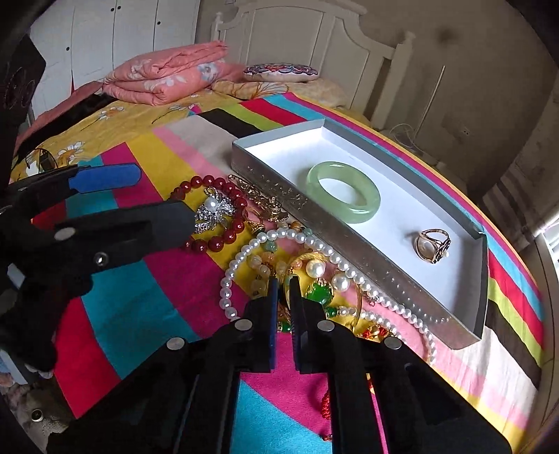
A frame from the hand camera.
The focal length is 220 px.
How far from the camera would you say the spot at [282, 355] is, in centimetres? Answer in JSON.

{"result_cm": 11.6}

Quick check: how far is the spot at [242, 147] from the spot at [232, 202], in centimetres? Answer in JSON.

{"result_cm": 6.8}

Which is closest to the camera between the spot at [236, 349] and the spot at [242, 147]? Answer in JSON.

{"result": "spot at [236, 349]"}

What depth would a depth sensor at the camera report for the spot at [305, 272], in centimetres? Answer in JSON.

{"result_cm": 15.1}

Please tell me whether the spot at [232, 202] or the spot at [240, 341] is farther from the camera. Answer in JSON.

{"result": "spot at [232, 202]"}

